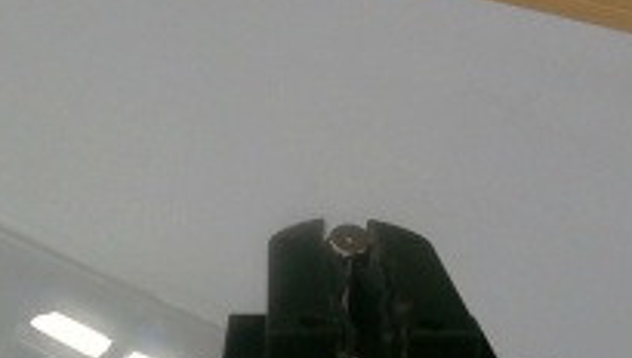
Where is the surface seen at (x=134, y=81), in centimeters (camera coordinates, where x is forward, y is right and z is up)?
(24.2, -6.5, 3.4)

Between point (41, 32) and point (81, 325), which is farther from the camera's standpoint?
point (41, 32)

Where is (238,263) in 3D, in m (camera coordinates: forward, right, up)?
(0.180, -0.021, -0.023)

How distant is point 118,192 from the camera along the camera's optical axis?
0.200 metres

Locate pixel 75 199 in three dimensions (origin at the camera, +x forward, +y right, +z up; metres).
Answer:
(0.198, -0.072, -0.006)

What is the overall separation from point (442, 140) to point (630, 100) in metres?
0.068

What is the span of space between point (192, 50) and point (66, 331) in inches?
5.02

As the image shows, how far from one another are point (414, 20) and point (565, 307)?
0.138 m

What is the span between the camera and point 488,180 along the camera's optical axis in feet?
0.672

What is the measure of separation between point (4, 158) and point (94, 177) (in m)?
0.032

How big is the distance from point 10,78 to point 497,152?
172 mm

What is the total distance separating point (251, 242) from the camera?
0.186 metres

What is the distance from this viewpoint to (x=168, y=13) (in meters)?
0.275

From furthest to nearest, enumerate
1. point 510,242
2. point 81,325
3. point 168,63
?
point 168,63, point 510,242, point 81,325

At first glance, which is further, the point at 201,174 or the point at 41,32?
the point at 41,32

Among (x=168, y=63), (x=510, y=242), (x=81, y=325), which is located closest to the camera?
(x=81, y=325)

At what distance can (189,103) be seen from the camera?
0.232 metres

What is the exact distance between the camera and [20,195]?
0.651ft

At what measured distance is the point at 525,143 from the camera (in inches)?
8.55

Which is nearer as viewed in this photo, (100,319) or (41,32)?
(100,319)

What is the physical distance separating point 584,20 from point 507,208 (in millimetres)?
150

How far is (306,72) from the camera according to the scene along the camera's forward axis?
24.5 centimetres

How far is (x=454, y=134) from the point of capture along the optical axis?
0.721 ft
